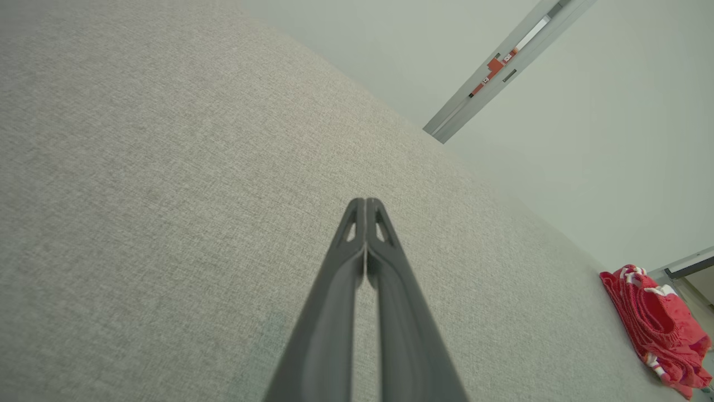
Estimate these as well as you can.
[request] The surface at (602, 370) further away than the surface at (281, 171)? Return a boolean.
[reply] True
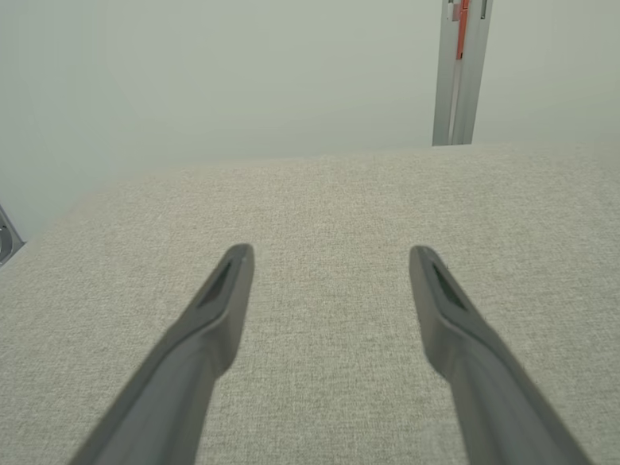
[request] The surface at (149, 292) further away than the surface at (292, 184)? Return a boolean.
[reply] False
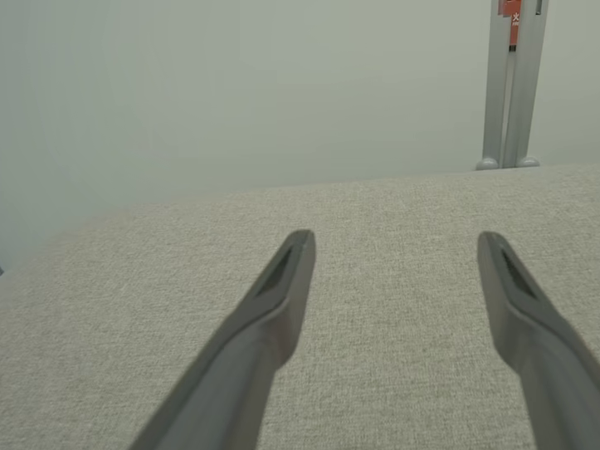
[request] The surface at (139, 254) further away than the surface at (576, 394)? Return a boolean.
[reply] True
